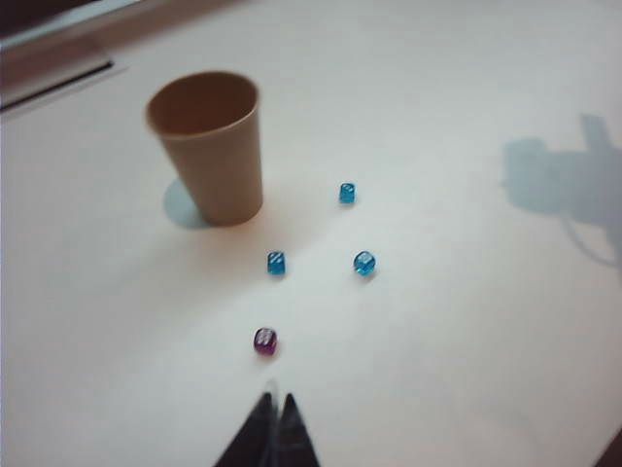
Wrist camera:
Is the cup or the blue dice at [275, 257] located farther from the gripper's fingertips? cup
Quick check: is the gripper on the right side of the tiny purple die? Yes.
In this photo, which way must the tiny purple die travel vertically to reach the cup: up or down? up
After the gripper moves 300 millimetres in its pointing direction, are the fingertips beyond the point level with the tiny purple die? Yes.
